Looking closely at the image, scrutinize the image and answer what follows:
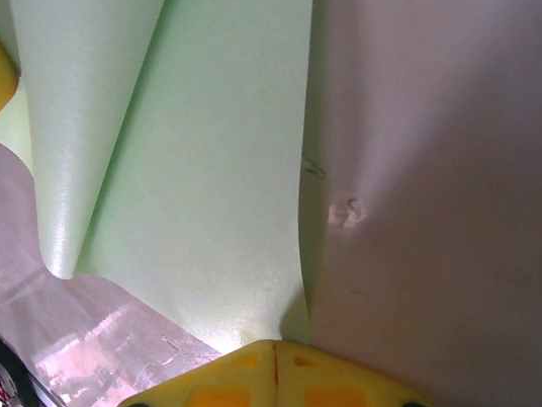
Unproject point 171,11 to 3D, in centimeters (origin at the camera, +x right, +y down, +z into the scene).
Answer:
(-1.9, -3.6, 7.4)

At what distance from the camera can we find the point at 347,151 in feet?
0.209

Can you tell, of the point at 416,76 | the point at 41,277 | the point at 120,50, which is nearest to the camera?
the point at 416,76

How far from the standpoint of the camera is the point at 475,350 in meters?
0.061

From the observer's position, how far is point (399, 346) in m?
0.070

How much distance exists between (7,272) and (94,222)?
15.4 centimetres

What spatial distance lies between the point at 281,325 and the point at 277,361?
0.011 metres

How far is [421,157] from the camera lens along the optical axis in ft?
0.185

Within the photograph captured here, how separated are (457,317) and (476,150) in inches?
1.05

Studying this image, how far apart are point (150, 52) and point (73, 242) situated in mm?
69

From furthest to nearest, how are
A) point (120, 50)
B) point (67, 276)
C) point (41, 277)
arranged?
point (41, 277)
point (67, 276)
point (120, 50)

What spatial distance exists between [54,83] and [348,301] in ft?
0.245

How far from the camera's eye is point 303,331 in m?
0.085

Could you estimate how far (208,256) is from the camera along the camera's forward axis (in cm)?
9.6

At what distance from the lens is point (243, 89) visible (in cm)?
7.1

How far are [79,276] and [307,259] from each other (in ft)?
0.394

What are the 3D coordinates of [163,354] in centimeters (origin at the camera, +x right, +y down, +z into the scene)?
(-3.7, 5.2, 13.4)

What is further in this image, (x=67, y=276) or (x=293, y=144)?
(x=67, y=276)

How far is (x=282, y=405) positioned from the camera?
0.206 feet

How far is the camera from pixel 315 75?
62 mm

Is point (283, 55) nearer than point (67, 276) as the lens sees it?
Yes

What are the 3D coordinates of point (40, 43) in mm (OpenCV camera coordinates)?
(-46, -32, 79)

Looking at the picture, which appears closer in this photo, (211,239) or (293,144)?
(293,144)
